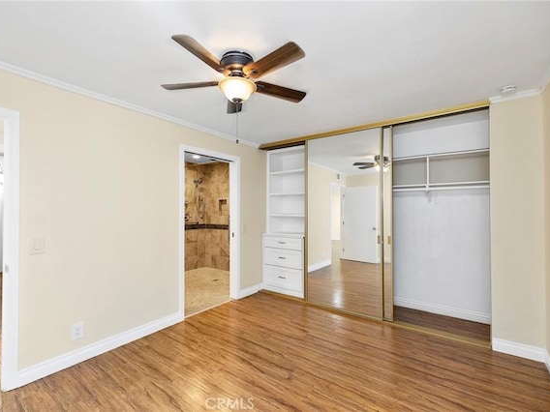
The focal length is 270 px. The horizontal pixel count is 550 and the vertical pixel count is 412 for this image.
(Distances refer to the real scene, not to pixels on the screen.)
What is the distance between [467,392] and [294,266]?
2.56 meters

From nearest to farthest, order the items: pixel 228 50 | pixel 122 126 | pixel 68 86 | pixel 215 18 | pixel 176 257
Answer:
pixel 215 18
pixel 228 50
pixel 68 86
pixel 122 126
pixel 176 257

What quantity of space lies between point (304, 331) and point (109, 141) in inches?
118

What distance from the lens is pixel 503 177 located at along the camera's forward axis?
2723 millimetres

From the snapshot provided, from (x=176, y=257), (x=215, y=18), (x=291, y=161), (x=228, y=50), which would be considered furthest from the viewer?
(x=291, y=161)

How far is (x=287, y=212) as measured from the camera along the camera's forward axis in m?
4.84

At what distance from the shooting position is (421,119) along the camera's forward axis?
3.19 metres

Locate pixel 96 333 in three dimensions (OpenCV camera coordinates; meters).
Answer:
(-1.76, 1.25, 2.56)

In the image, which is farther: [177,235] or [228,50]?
[177,235]

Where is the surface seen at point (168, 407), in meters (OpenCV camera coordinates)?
(-0.77, 1.46, 1.91)

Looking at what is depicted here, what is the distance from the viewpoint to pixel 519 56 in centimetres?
202

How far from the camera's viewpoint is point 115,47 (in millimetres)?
1811

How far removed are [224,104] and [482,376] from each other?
351cm

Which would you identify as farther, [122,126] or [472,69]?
[122,126]

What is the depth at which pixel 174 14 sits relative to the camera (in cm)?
151

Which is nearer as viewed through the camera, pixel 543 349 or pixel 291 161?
pixel 543 349

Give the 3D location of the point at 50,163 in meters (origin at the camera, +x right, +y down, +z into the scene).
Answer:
(-1.96, -0.37, 2.27)

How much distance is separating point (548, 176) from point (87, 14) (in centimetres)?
370

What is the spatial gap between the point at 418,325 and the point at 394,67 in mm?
2928

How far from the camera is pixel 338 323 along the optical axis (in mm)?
3387

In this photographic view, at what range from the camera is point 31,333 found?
84.5 inches

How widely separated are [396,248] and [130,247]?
3.52 m

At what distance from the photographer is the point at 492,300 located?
2786 mm
